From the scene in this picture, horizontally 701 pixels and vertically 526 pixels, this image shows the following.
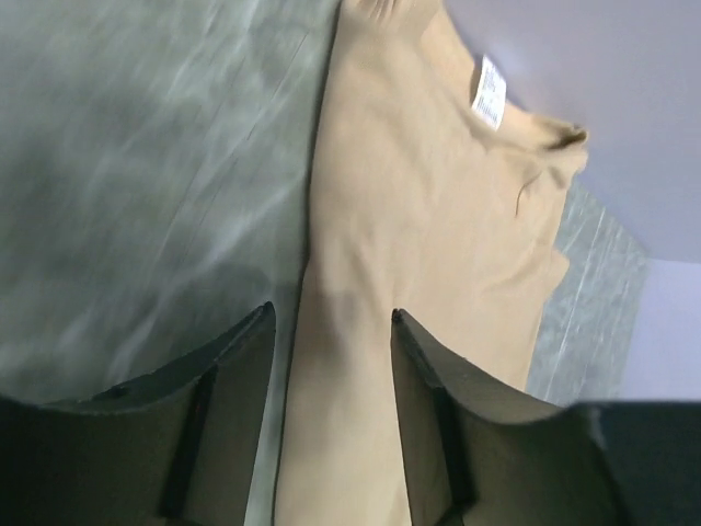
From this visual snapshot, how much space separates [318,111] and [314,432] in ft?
0.44

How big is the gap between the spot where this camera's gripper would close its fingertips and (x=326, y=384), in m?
0.05

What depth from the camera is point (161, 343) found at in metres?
0.13

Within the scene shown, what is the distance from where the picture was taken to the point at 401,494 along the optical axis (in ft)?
0.76

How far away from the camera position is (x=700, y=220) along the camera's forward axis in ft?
1.41

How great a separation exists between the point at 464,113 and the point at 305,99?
0.10 meters

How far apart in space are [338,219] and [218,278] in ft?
0.19

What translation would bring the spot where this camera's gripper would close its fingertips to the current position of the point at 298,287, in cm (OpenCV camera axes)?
(-1.4, -0.9, 1.8)

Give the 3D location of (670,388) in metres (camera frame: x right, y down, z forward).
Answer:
(0.509, 0.194, 0.670)

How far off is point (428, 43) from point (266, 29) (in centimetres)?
8.9

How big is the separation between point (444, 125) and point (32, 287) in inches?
6.97

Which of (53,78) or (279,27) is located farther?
(279,27)

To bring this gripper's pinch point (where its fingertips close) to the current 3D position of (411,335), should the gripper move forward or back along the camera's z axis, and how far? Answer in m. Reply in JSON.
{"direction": "back", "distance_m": 0.034}

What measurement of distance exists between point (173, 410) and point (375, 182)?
0.458 ft

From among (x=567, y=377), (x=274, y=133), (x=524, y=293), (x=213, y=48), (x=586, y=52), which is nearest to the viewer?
(x=213, y=48)

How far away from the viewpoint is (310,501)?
0.632 feet

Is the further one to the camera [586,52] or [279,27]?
[586,52]

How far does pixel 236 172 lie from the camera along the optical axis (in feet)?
0.46

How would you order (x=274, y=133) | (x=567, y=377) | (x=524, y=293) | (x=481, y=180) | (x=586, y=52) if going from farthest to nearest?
(x=567, y=377) → (x=524, y=293) → (x=481, y=180) → (x=586, y=52) → (x=274, y=133)

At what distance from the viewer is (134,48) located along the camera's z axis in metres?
0.11

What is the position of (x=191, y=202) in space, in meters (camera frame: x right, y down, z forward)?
(-0.048, -0.019, 0.131)

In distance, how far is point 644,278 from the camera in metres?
0.69

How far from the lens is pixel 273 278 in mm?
157

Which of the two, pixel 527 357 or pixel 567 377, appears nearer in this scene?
pixel 527 357

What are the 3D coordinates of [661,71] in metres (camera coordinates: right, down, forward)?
(0.147, -0.091, 0.200)

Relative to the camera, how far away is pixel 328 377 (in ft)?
0.61

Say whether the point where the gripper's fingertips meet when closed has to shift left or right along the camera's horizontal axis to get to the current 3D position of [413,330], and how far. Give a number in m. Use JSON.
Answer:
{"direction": "right", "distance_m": 0.024}
